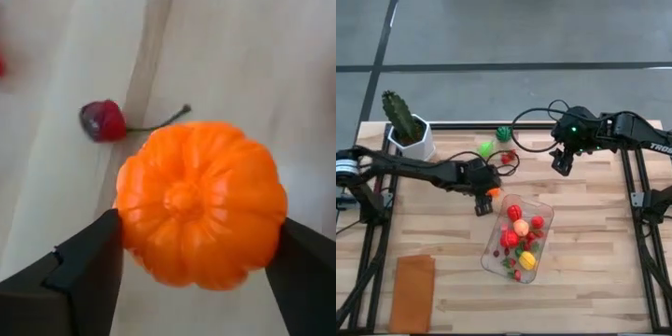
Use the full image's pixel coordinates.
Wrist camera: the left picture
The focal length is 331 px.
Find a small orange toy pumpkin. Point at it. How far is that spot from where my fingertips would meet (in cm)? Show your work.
Where the fingertips would meet: pixel (192, 225), depth ≈ 11.0 cm
Small orange toy pumpkin: pixel (201, 205), depth ≈ 9.6 cm
Ahead = object depth − fingertip depth = 9.6 − 11.0 = -1.4 cm
Right of the fingertips ≈ 0.1 cm
Down from the fingertips ≈ -0.8 cm
Total distance = √(ahead² + right² + down²) = √((-1.4)² + 0.1² + (-0.8)²) = 1.6 cm
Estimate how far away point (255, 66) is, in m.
0.164
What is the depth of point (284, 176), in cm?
15.7
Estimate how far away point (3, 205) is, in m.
0.177
